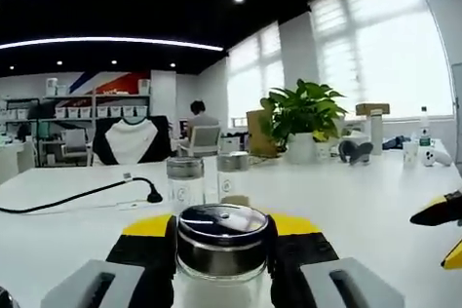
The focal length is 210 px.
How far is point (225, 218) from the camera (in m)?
0.096
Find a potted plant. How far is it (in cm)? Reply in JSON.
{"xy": [304, 113], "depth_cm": 79.0}
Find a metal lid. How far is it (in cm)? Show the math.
Position in the image: (180, 167)
Endpoints: (167, 168), (203, 168)
Size in the image = 203 - 167 = 36 px
Physical size ≈ 5.0 cm
Depth = focal length * physical size / size in the image = 210 * 5.0 / 36 = 29.2 cm
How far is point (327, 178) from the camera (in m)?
0.547
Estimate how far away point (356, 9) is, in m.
1.820
